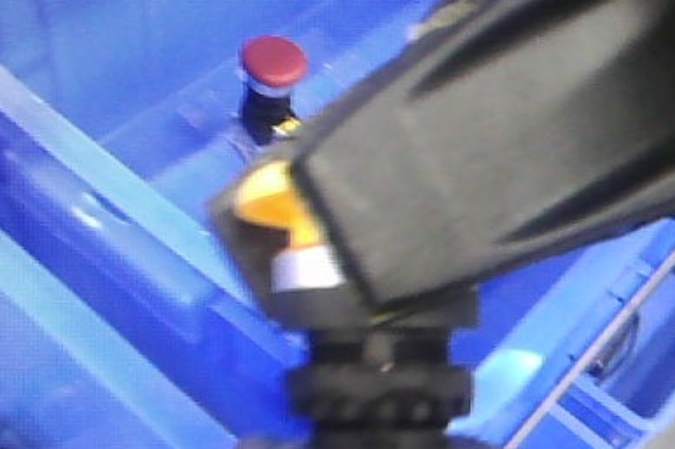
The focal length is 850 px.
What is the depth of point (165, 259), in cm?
31.9
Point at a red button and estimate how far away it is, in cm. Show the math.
Position in the image: (275, 62)
Opposite edges: (242, 62), (306, 62)
Apparent span = 306 - 242 = 64 px
True span ≈ 3.7 cm
Distance from the camera = focal length × true span / apparent span = 850 × 3.7 / 64 = 49.1 cm
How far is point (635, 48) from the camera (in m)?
0.098
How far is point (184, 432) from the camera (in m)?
0.266
